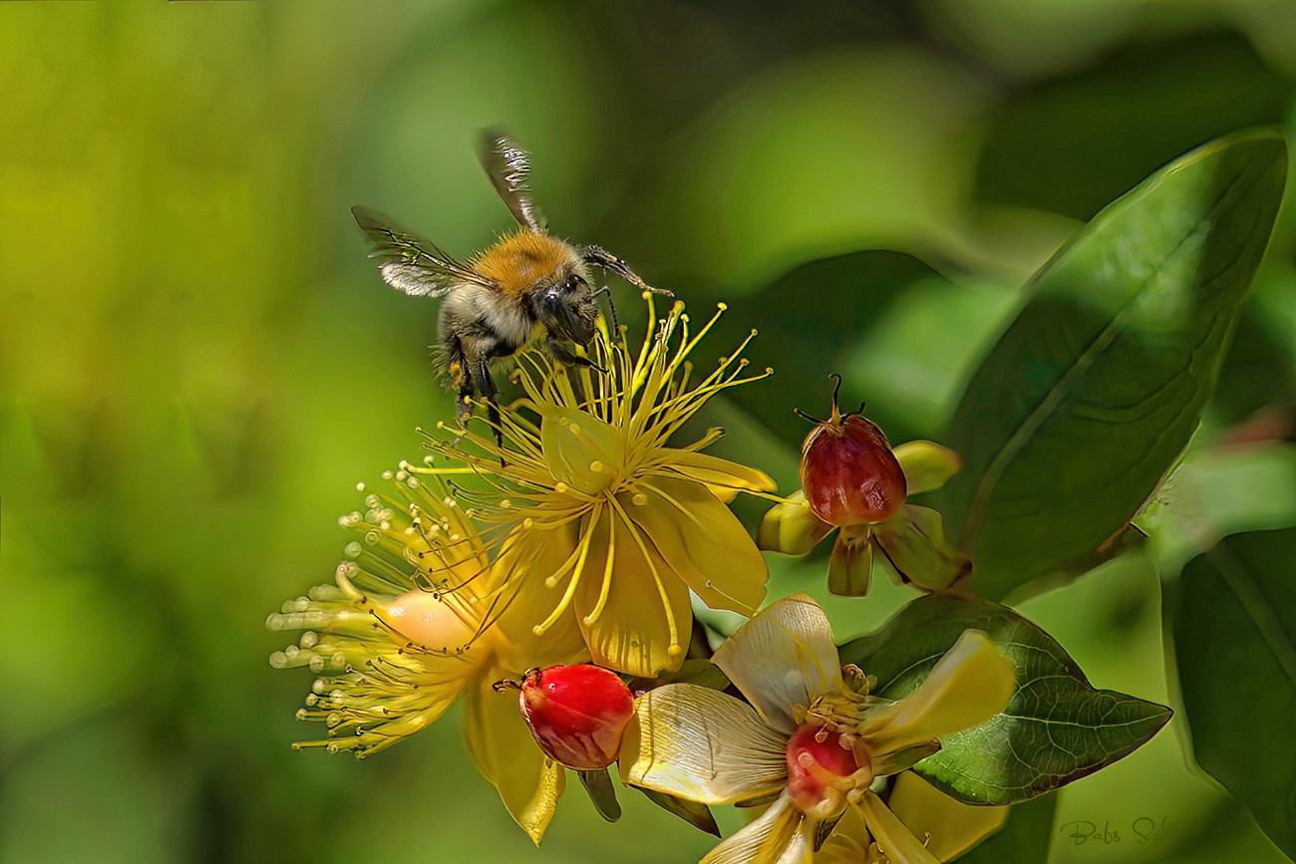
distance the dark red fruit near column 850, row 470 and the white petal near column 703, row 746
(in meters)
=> 0.021 m
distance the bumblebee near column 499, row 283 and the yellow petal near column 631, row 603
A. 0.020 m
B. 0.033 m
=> B
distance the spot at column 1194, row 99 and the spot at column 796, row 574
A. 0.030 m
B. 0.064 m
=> B
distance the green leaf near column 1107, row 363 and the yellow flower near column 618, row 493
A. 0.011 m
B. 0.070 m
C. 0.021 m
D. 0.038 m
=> D
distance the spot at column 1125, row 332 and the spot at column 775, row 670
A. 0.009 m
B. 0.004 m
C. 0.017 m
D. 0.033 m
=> D
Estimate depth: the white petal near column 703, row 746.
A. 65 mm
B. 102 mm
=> B
